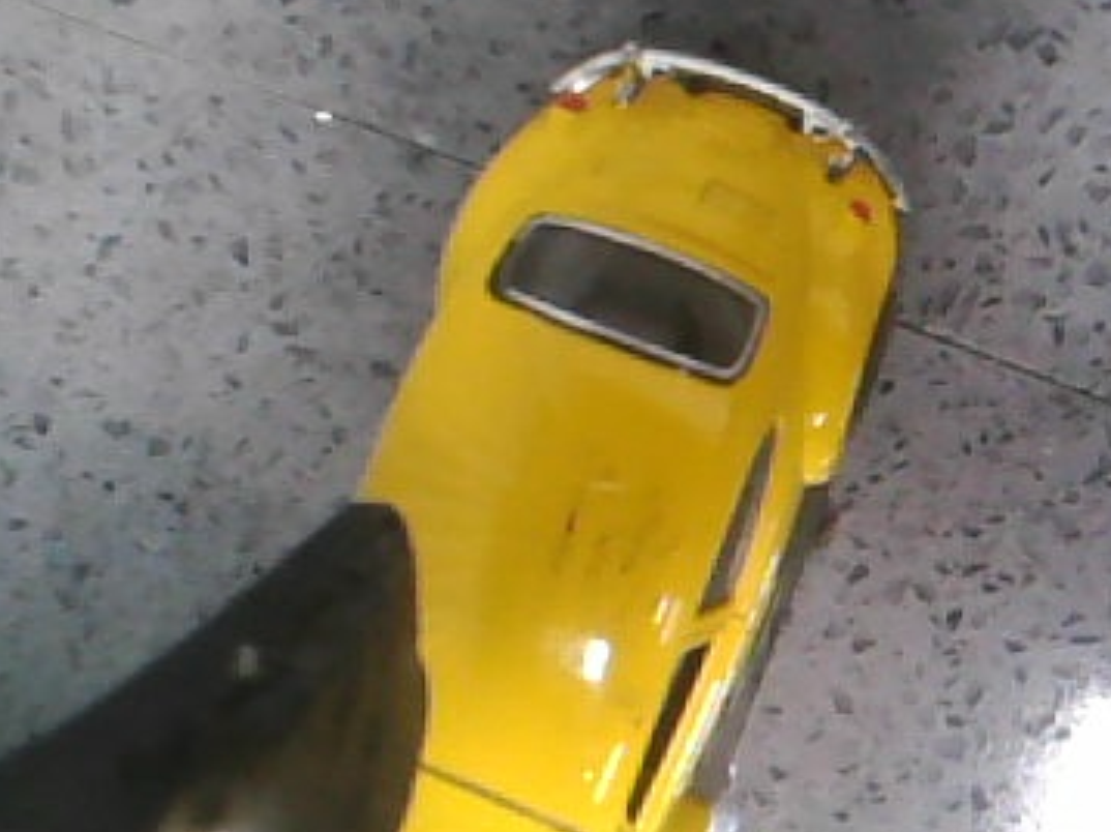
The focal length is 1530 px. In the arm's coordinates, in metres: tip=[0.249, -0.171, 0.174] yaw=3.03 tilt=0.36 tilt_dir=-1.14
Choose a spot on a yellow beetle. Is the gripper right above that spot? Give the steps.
Yellow beetle: pixel (637, 377)
Spot straight below the gripper: (857, 520)
Gap right in the picture ≈ -0.017 m
Gap up in the picture ≈ 0.019 m
Picture right, in the arm's axes = (cos(yaw), sin(yaw)) = (cos(3.03), sin(3.03)) = (-0.994, 0.111)
Picture up, in the arm's axes = (-sin(yaw), cos(yaw)) = (-0.111, -0.994)
Move = gap right × picture right + gap up × picture up = -0.017 × (-0.994, 0.111) + 0.019 × (-0.111, -0.994) = (0.015, -0.021) m
Goal = tip + move = (0.249, -0.171) + (0.015, -0.021) = (0.264, -0.192) m
Length of the move = √(0.015² + (-0.021)²) = 0.026 m
Lined up (within 0.02 m)? 0.026 ≥ 0.02, so no
